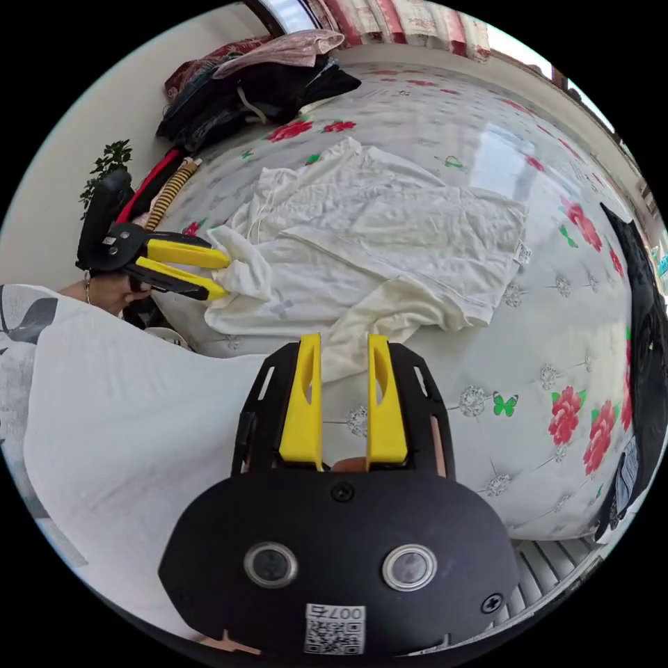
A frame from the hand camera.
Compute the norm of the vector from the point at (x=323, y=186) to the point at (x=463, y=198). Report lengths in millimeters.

230 millimetres.

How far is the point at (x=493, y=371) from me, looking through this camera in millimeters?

182 millimetres.

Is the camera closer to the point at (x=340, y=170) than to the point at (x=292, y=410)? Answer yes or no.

No.

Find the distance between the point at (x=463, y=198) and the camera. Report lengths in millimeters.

213 millimetres.

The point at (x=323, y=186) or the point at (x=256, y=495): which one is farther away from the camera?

The point at (x=323, y=186).

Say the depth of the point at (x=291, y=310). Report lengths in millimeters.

240 millimetres.

